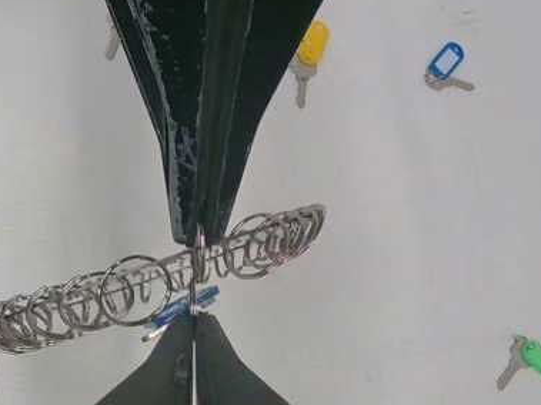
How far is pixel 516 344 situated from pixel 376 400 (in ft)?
0.491

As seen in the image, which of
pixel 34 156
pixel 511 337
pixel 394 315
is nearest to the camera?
pixel 34 156

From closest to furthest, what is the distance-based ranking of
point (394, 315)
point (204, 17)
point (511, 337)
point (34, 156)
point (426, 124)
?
point (204, 17), point (34, 156), point (394, 315), point (511, 337), point (426, 124)

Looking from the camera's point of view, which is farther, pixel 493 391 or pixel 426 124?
pixel 426 124

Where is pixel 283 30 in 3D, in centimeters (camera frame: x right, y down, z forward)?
(0.2, -3.4, 11.7)

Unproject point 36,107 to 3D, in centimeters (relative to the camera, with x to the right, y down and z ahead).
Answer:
(-18.9, -7.7, 44.0)

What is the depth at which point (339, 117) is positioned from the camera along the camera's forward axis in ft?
1.736

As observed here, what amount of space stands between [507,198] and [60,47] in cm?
43.1

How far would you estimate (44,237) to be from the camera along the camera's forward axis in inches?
16.27

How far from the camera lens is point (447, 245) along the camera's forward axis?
528 mm

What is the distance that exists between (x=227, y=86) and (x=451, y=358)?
441 mm

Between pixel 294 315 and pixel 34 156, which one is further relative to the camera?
pixel 294 315

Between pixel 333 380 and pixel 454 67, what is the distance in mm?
327

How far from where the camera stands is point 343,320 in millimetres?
474

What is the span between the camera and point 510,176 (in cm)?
57.3

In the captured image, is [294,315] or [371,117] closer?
[294,315]

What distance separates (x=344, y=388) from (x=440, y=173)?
0.223m

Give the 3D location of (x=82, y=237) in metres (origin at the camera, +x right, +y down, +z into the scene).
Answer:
(-0.147, 0.027, 0.422)

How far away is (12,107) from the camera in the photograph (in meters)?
0.434

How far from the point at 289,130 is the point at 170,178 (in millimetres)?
376

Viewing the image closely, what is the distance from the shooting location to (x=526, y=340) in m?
0.526

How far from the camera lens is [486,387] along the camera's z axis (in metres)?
0.501

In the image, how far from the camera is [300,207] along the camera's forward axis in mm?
491
